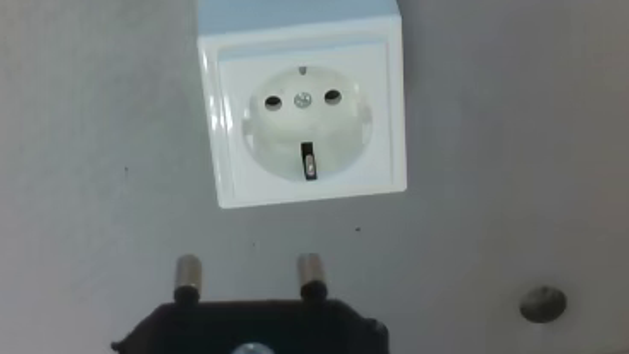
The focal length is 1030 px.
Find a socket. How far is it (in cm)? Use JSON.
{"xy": [299, 48], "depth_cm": 30.5}
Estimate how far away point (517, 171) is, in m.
0.381
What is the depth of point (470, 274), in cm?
40.2
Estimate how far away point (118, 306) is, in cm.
40.6
